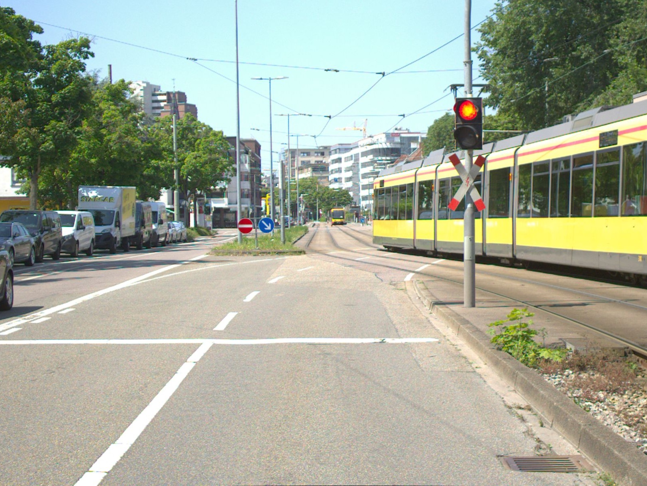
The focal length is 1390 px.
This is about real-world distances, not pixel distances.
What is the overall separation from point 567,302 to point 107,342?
7.92 meters

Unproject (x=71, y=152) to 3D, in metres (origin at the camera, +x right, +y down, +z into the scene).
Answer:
(-11.25, -4.03, 61.96)

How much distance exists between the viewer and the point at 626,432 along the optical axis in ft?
31.6

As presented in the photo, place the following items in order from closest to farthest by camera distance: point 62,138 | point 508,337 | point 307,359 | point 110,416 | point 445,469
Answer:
1. point 445,469
2. point 110,416
3. point 307,359
4. point 508,337
5. point 62,138

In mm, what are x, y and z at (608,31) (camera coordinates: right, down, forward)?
(12698, -9332, 61549)

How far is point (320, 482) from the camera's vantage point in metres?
7.87

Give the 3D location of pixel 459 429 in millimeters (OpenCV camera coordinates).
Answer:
(985, 1343, 10034)

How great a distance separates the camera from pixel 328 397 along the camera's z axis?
1158 cm

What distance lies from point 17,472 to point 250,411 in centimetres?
296

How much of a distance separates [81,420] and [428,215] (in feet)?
121

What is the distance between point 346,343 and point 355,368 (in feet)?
8.39

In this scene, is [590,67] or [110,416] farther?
[590,67]

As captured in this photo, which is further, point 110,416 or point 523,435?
point 110,416

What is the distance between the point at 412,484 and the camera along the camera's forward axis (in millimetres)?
7953

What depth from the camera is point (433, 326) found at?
18.6 metres

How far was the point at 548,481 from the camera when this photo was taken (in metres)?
8.32

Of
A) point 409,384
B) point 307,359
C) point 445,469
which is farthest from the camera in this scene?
point 307,359

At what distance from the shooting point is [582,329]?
54.2ft

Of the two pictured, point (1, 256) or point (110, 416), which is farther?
point (1, 256)

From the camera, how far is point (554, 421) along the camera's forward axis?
1042 cm

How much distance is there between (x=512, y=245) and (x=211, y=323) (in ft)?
56.6

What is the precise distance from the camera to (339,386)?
1238cm

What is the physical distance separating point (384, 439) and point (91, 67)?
54.1 meters
